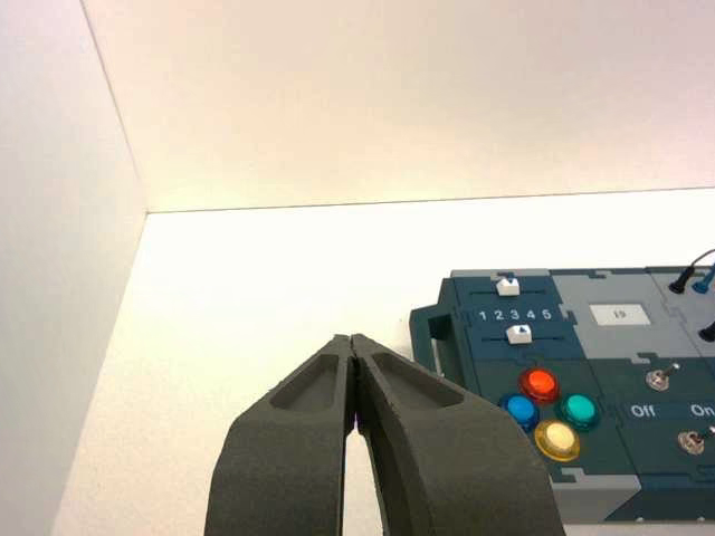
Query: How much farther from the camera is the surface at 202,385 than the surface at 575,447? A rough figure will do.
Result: 12cm.
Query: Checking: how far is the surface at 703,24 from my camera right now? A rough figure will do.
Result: 58cm.
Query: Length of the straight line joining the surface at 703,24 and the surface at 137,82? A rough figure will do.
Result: 66cm.
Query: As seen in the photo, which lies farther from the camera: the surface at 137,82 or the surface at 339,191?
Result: The surface at 339,191.
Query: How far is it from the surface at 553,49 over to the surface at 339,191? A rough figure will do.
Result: 32cm.
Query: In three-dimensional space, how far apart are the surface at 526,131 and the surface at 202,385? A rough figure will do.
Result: 52cm.
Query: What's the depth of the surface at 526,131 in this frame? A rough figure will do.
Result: 66cm.
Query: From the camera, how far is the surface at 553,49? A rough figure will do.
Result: 59cm.
